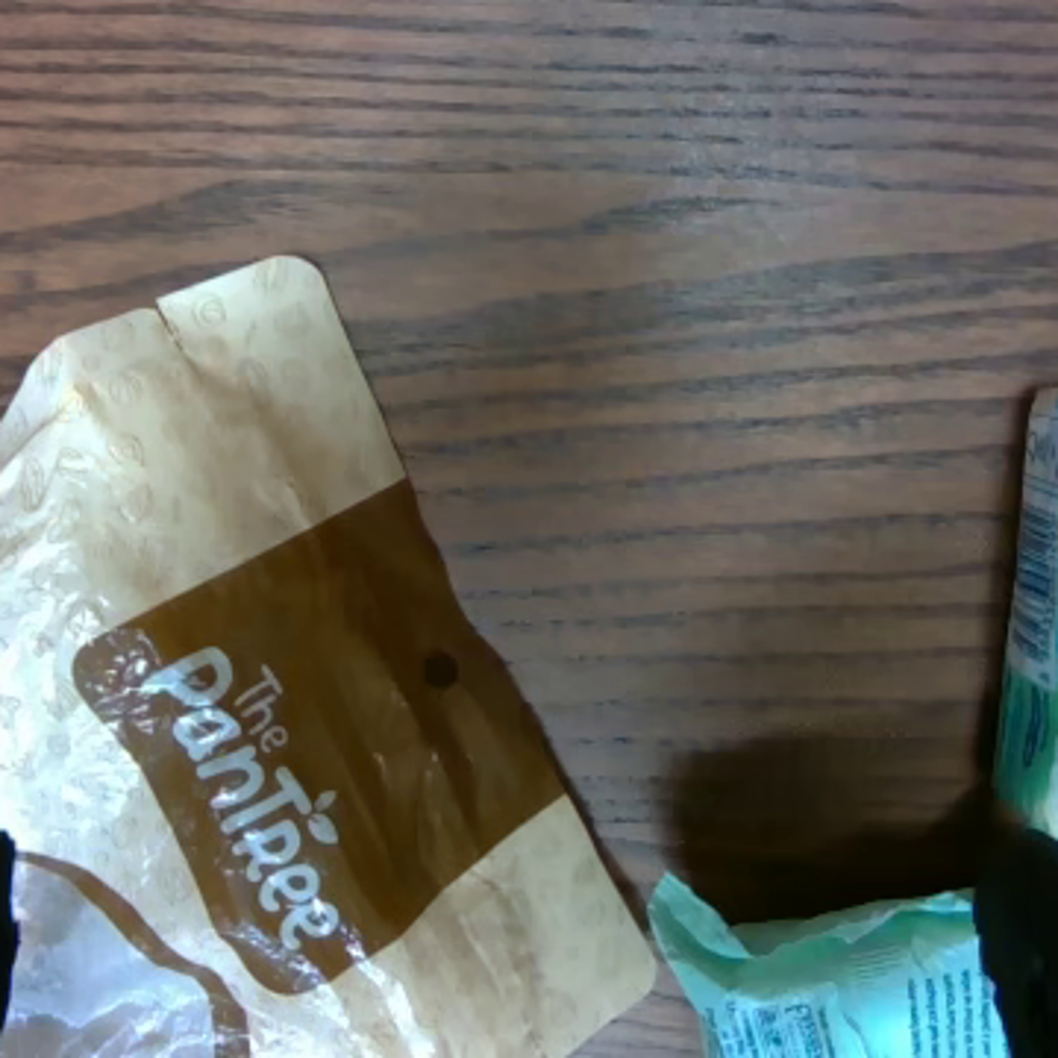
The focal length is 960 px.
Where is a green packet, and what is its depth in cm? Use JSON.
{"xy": [856, 983], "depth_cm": 15.5}
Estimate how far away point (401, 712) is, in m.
0.165
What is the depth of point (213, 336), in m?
0.156
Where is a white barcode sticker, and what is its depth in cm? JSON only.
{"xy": [1044, 509], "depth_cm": 15.6}
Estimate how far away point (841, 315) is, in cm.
16.4
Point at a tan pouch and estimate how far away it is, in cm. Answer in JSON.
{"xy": [151, 662], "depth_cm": 14.7}
